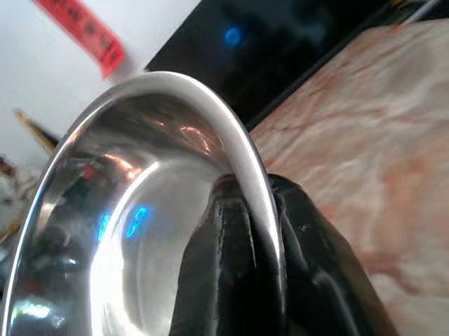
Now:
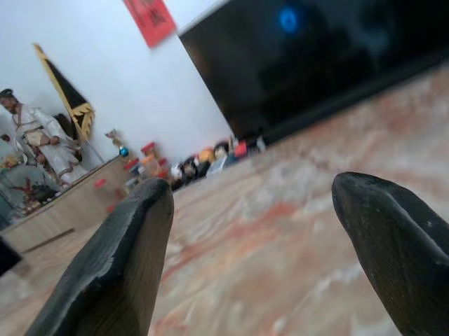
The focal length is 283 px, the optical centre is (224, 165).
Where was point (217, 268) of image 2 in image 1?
hidden
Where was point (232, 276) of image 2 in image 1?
hidden
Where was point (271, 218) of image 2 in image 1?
hidden
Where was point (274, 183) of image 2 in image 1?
hidden
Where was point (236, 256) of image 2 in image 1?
hidden
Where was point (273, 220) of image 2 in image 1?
hidden
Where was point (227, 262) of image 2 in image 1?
hidden
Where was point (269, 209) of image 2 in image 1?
hidden
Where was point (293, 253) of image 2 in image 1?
hidden
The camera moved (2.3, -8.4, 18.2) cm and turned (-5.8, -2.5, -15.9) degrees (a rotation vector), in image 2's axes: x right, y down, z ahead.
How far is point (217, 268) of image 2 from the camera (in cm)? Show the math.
In image 1: hidden, so can't triangulate
Estimated depth ≈ 41.0 cm
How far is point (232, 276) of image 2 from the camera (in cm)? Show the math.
In image 1: hidden, so can't triangulate
Estimated depth ≈ 37.4 cm
